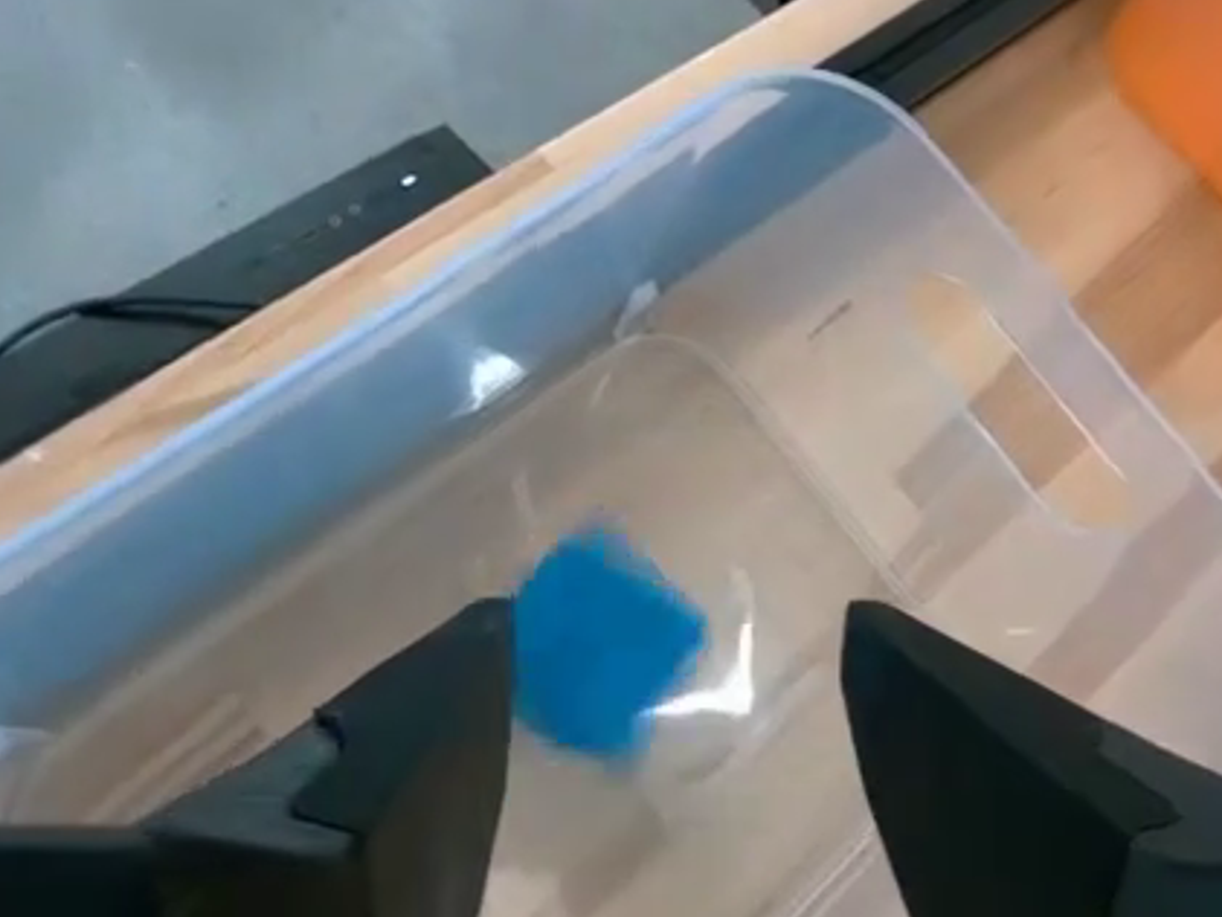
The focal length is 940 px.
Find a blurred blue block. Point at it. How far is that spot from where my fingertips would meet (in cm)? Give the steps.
Where the fingertips would meet: at (696, 649), depth: about 11.0 cm
Blurred blue block: at (605, 636), depth: about 15.4 cm
Forward = object depth - fingertip depth = 15.4 - 11.0 = 4.4 cm
Right of the fingertips: about -1.1 cm
Down from the fingertips: about 0.6 cm
Total distance = sqrt(forward^2 + right^2 + down^2) = sqrt(4.4^2 + (-1.1)^2 + 0.6^2) = 4.6 cm
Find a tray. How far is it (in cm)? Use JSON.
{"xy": [1040, 535], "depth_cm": 22.9}
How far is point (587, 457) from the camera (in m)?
0.207
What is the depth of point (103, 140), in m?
1.104
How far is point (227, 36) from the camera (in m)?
1.175
